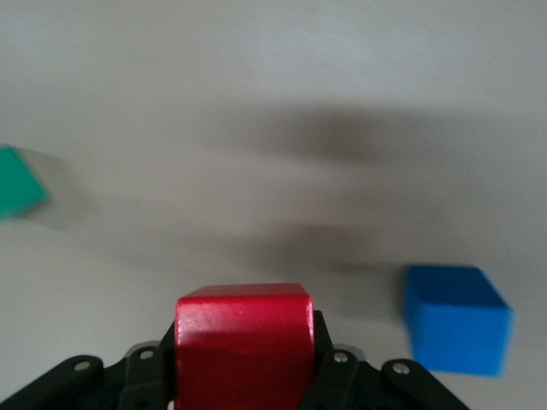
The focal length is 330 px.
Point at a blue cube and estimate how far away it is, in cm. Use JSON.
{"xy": [455, 318], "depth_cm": 19.2}
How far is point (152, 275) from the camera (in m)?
0.289
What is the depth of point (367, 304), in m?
0.256
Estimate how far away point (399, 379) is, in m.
0.102
